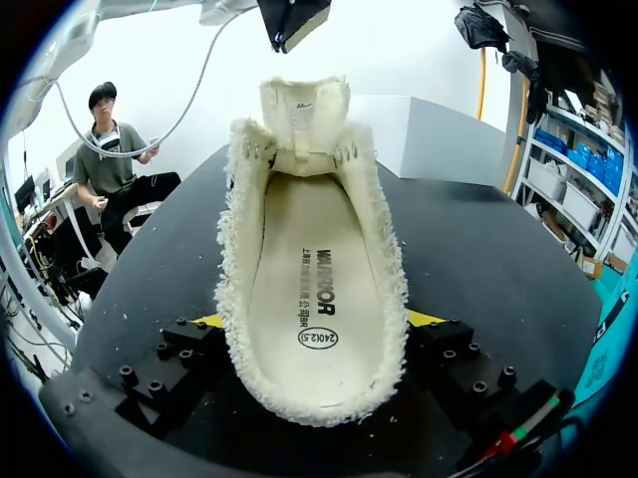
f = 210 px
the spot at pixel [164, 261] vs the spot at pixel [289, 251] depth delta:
2.2 centimeters
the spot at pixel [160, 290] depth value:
12.5 centimeters
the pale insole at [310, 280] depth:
11.4 centimeters
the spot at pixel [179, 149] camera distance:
118.7 centimeters
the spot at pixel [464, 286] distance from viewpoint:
14.0 centimeters
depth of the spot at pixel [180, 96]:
94.1 centimeters
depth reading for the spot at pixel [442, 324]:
7.3 centimeters
